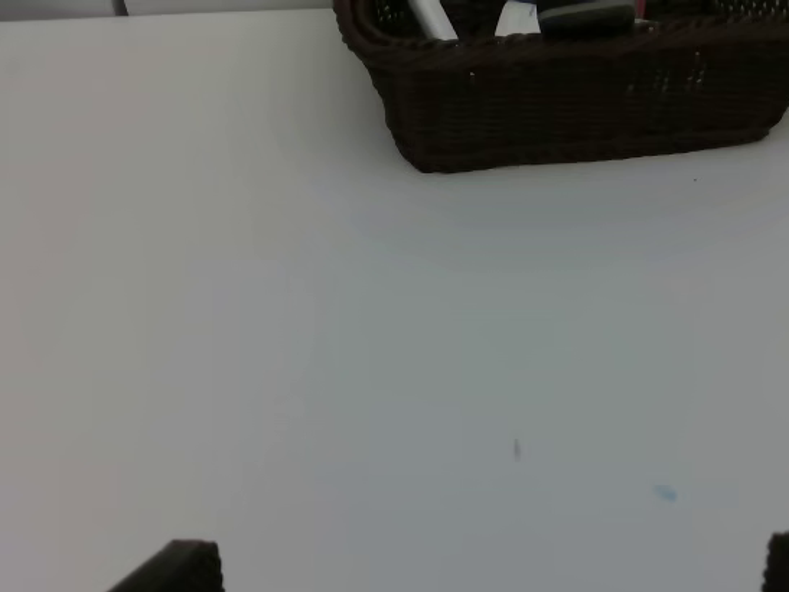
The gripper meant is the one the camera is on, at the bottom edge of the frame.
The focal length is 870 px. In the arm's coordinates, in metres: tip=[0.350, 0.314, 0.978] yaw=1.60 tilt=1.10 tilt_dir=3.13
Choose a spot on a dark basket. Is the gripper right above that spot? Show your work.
Dark basket: at (577, 103)
Spot straight below the gripper: below the picture
Error right in the picture: about 0.068 m
Error up in the picture: about 0.337 m
Picture right, in the arm's axes = (cos(yaw), sin(yaw)) = (cos(1.60), sin(1.60)) = (-0.029, 1.000)
Picture up, in the arm's axes = (-sin(yaw), cos(yaw)) = (-1.000, -0.029)
Move = error right * picture right + error up * picture up = 0.068 * (-0.029, 1.000) + 0.337 * (-1.000, -0.029) = (-0.339, 0.058) m
New position = tip + move = (0.350, 0.314) + (-0.339, 0.058) = (0.011, 0.372) m
Length of the move = sqrt((-0.339)^2 + 0.058^2) = 0.344 m
Lined up (within 0.02 m)? 0.344 >= 0.02, so no
